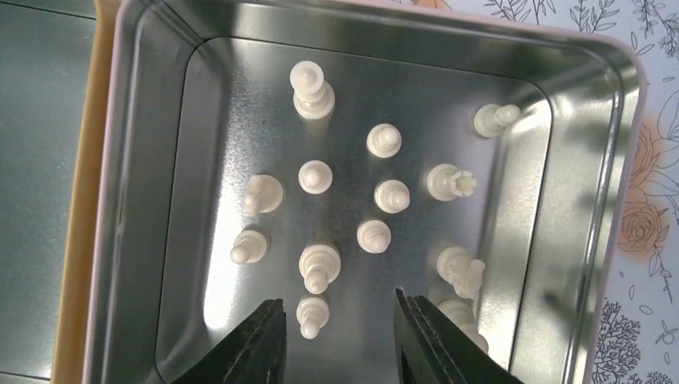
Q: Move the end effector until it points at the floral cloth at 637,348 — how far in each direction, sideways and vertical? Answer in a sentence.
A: Adjust 15.4 cm right and 7.9 cm down.
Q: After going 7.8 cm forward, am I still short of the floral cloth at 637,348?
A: No
